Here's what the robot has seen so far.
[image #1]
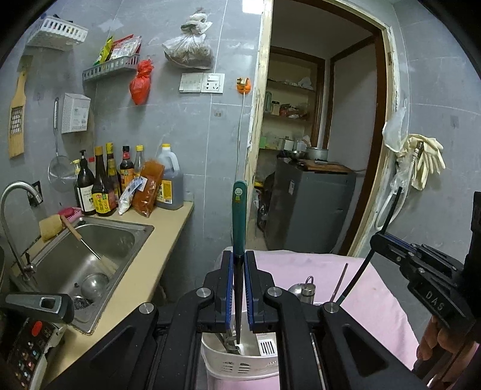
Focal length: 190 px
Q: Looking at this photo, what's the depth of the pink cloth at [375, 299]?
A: About 35.4cm
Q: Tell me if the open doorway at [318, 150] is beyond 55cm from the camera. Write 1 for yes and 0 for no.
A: 1
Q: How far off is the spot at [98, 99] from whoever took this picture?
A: About 55.7cm
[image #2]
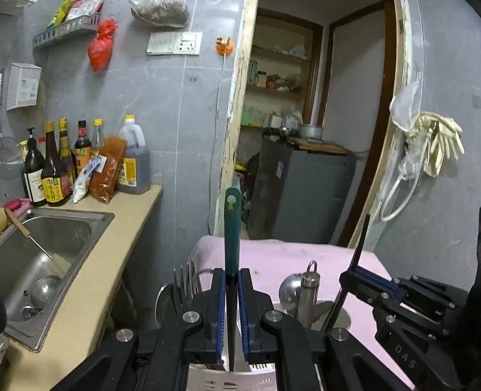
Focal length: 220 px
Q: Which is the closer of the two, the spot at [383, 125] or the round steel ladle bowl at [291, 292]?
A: The round steel ladle bowl at [291, 292]
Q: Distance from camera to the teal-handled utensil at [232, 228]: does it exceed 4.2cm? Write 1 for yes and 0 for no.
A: 1
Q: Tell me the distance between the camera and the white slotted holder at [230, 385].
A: About 13.9cm
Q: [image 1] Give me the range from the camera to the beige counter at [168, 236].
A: About 53.7cm
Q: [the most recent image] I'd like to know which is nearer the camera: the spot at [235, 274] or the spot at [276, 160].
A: The spot at [235, 274]
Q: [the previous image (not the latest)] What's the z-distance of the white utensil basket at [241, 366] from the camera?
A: About 17.1cm
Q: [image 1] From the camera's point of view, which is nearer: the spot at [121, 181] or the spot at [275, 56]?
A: The spot at [121, 181]
